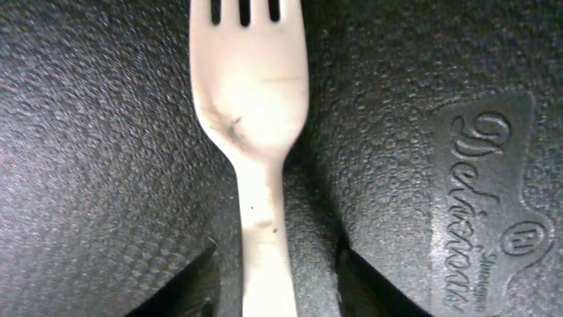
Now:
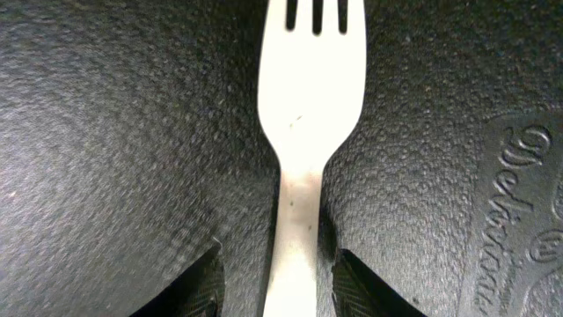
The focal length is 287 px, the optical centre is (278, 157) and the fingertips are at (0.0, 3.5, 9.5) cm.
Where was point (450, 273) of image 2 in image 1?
[417, 272]
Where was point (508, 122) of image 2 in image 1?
[457, 111]
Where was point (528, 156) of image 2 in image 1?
[485, 145]
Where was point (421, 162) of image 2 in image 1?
[364, 161]
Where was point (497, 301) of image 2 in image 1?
[472, 297]
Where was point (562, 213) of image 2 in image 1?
[532, 203]
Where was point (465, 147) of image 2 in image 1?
[411, 142]
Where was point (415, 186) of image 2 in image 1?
[362, 186]
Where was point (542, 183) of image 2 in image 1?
[505, 173]
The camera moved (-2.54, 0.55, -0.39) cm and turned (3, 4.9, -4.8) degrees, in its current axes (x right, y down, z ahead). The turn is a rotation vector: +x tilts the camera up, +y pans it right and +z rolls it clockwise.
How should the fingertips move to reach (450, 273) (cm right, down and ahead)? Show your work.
Match in image 1: (417, 272)
Lens distortion: small
With the camera's turn undone = (417, 272) rotated by (-3, -4.9, 4.8) degrees = (380, 296)
Shift in x = 380 - 450 = -70 px
Pixels from centre = 380 - 278 = 102 px
Depth = (focal length * move right - pixels from centre * move ahead) / shift = (287 * (-2.54) - 102 * (-0.39)) / (-70) = (-728.98 - (-39.78)) / (-70) = -689.2 / (-70) = 9.8 cm
Right of the camera = (x - centre x) * depth / focal length = (450 - 278) * 9.8 / 287 = 5.9 cm
Down from the camera = (y - centre y) * depth / focal length = (273 - 157) * 9.8 / 287 = 4.0 cm
From the fingertips = (right, down, depth) - fingertips = (5.9, 4.0, 9.8) - (0.0, 3.5, 9.5) = (5.9, 0.5, 0.3) cm
Would closing now pinch that exact spot? no
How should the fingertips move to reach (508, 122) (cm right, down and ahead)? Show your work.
Match in image 1: (457, 111)
Lens distortion: small
With the camera's turn undone = (457, 111) rotated by (-3, -4.9, 4.8) degrees = (426, 141)
Shift in x = 426 - 508 = -82 px
Pixels from centre = 426 - 278 = 148 px
Depth = (focal length * move right - pixels from centre * move ahead) / shift = (287 * (-2.54) - 148 * (-0.39)) / (-82) = (-728.98 - (-57.72)) / (-82) = -671.26 / (-82) = 8.2 cm
Right of the camera = (x - centre x) * depth / focal length = (508 - 278) * 8.2 / 287 = 6.6 cm
Down from the camera = (y - centre y) * depth / focal length = (122 - 157) * 8.2 / 287 = -1.0 cm
From the fingertips = (right, down, depth) - fingertips = (6.6, -1.0, 8.2) - (0.0, 3.5, 9.5) = (6.6, -4.5, -1.3) cm
Would closing now pinch that exact spot? no
